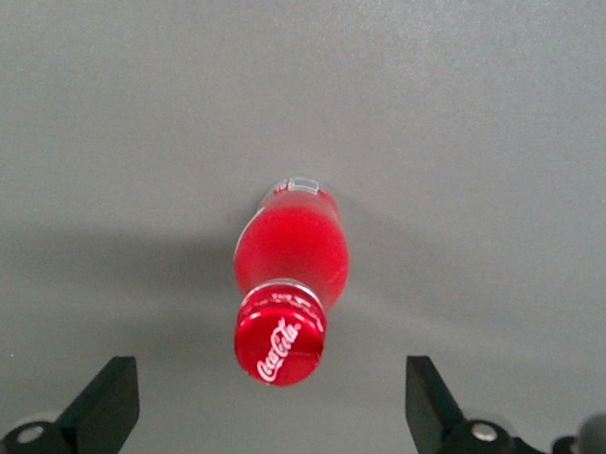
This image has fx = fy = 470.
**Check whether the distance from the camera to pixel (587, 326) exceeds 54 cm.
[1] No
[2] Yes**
[1] No

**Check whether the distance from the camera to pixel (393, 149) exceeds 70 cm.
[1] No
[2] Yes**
[1] No

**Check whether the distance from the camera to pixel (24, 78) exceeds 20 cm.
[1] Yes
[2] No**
[1] Yes

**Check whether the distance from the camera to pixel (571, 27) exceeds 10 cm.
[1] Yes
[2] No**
[1] Yes

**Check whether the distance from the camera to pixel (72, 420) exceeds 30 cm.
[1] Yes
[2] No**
[2] No

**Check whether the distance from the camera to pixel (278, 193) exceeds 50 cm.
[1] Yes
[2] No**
[2] No

